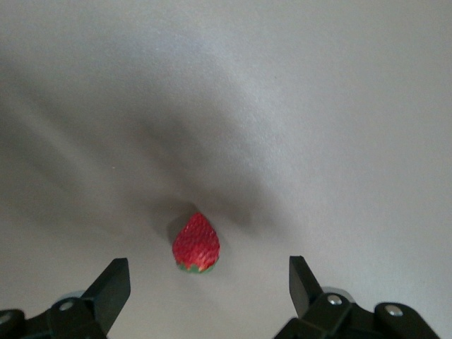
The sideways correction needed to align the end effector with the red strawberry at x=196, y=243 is 0.009 meters left.
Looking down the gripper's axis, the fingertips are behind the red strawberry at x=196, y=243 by 0.013 meters.
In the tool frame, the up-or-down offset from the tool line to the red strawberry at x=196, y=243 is 0.012 meters up.
